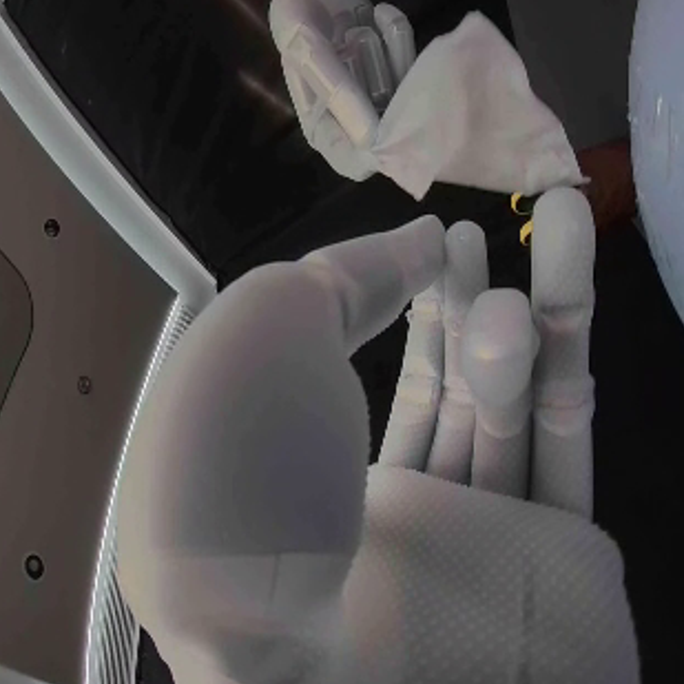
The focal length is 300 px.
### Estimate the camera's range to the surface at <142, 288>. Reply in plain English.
It's 1.31 metres away.

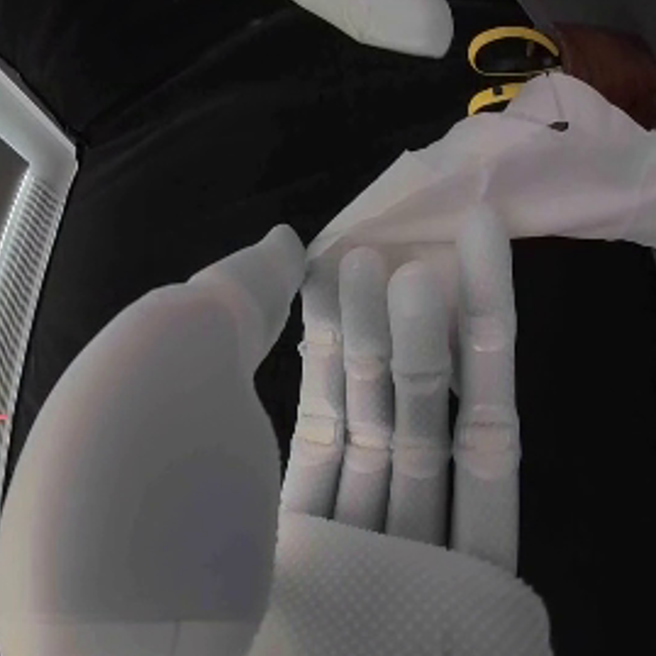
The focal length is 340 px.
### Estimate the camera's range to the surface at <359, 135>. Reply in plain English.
It's 0.73 metres away.

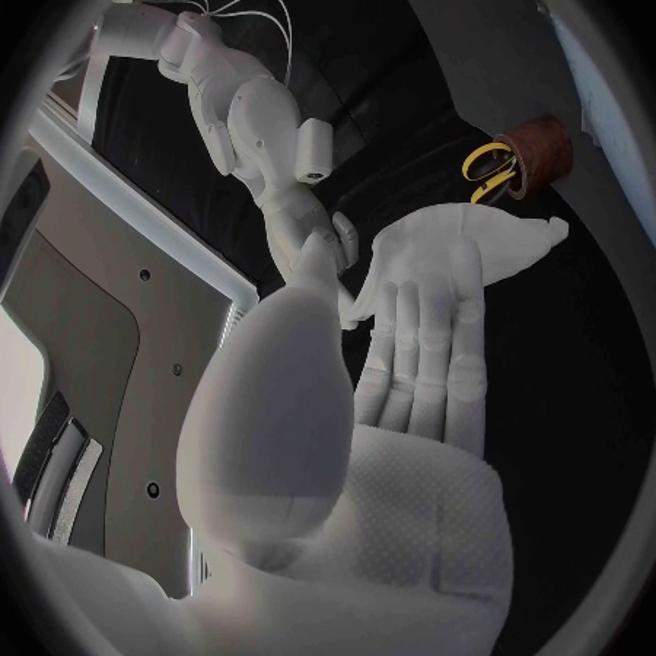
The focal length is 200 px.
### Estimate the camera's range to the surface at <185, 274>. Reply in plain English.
It's 1.21 metres away.

